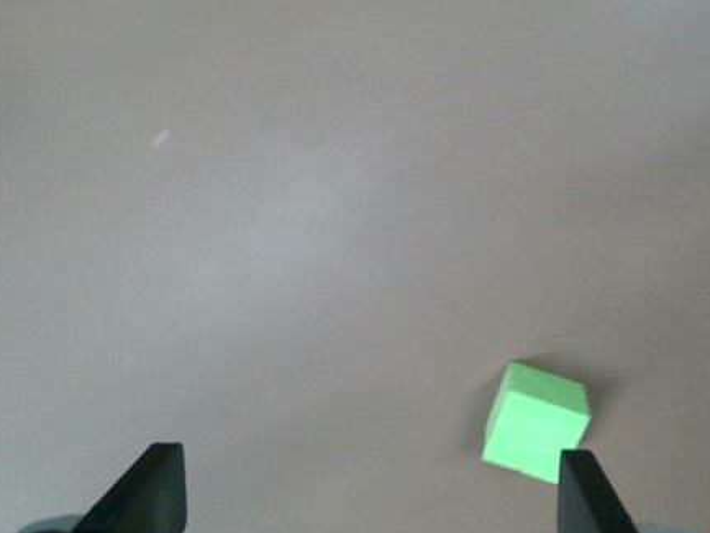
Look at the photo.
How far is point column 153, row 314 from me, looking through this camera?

58.6 centimetres

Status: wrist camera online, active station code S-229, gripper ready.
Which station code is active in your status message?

S-229

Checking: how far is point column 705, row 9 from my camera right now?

41.9 centimetres

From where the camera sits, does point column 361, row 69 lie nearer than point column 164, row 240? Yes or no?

yes

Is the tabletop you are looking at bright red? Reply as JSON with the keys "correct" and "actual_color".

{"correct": false, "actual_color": "grey"}

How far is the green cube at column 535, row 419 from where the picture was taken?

45.3 centimetres

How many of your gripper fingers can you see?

You can see two gripper fingers.

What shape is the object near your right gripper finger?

A cube

